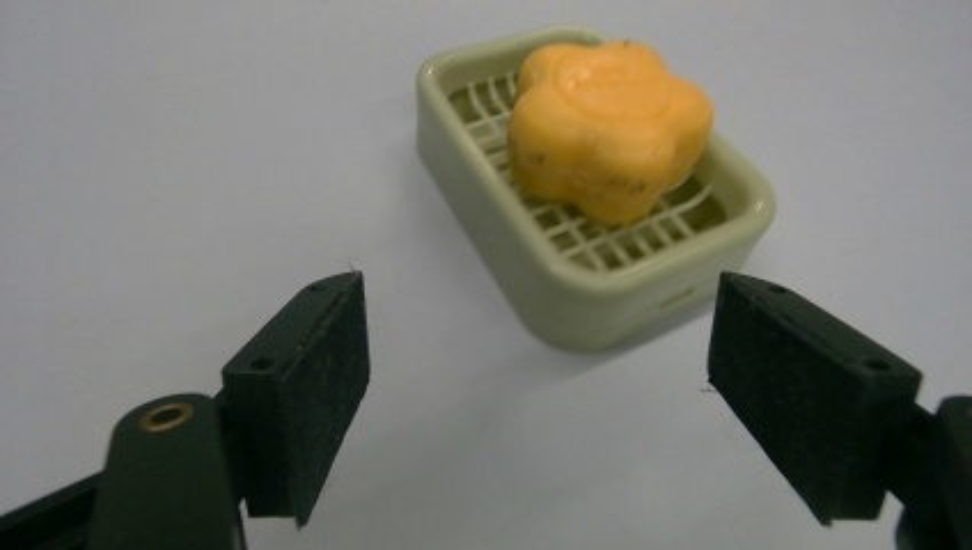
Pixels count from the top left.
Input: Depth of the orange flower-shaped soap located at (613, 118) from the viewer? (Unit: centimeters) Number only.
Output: 14.1
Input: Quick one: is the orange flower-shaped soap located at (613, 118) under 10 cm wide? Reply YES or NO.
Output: YES
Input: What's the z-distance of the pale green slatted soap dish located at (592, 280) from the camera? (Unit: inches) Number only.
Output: 5.3
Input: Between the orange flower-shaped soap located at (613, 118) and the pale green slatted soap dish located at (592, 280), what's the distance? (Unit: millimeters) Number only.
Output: 47
